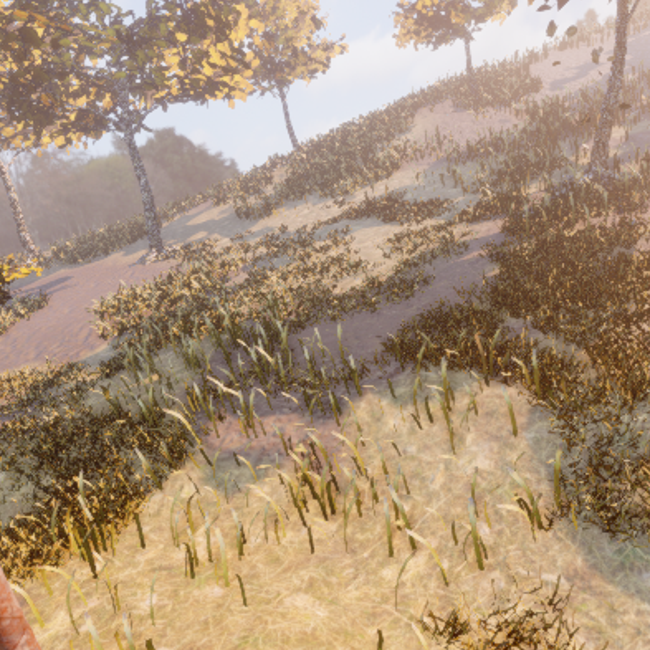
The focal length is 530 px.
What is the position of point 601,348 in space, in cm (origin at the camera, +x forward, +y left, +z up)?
(977, -525, -47)

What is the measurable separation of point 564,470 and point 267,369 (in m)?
7.30

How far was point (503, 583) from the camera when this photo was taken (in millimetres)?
6758

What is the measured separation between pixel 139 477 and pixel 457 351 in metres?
6.90

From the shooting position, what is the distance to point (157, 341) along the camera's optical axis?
60.2 feet

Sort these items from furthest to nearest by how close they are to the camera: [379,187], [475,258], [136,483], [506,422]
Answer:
[379,187]
[475,258]
[136,483]
[506,422]

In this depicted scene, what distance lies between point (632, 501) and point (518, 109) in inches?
1253

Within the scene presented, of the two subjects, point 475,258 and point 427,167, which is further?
point 427,167

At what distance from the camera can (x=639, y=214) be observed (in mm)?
16469

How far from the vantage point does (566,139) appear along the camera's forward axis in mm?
26886

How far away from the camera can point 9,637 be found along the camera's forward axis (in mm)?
2220

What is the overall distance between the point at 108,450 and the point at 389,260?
12.0 metres

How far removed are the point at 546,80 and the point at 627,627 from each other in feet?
139

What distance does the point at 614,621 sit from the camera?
19.1ft

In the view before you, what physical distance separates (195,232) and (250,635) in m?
33.4

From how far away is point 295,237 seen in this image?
27900 mm

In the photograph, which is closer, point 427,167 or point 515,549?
point 515,549

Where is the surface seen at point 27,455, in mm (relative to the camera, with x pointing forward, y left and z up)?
(11815, 6550, -2946)

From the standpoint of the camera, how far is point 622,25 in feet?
58.8

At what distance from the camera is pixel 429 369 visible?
11.2 m

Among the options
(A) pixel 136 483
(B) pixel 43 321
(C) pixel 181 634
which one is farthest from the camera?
(B) pixel 43 321

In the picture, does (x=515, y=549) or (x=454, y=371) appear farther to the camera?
(x=454, y=371)

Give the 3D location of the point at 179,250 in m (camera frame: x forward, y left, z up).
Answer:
(32.30, 8.43, 4.15)
